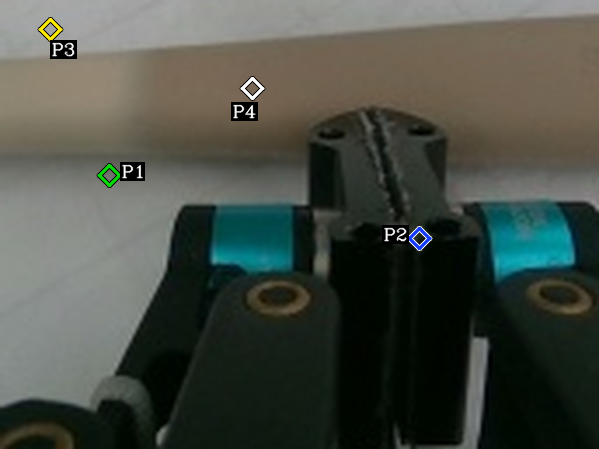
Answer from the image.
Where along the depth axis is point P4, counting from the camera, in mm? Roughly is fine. 98 millimetres
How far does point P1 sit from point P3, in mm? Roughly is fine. 32 millimetres
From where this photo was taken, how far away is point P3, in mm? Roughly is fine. 127 millimetres
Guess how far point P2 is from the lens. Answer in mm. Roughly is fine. 72 millimetres
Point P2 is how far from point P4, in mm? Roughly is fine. 37 millimetres
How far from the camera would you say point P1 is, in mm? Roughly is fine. 114 millimetres
